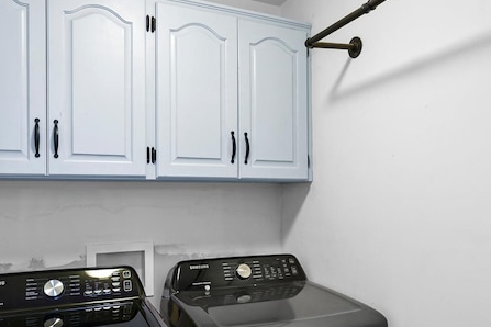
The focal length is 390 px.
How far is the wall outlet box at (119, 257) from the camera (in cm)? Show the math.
Edges: (86, 265), (154, 265)
Real span ≈ 34.5 cm
Span in pixels = 154 - 86 = 68 px
Depth = focal length * real span / span in pixels = 390 * 34.5 / 68 = 197.9 cm
